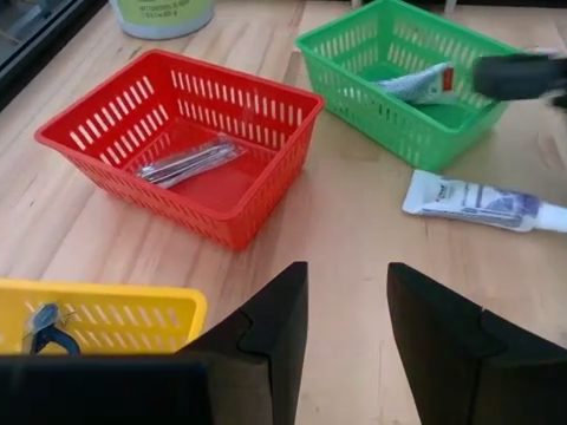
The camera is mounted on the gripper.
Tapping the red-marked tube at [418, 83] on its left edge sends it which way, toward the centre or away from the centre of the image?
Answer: away from the centre
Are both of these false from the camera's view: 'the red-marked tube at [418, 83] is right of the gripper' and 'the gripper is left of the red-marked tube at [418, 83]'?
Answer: no
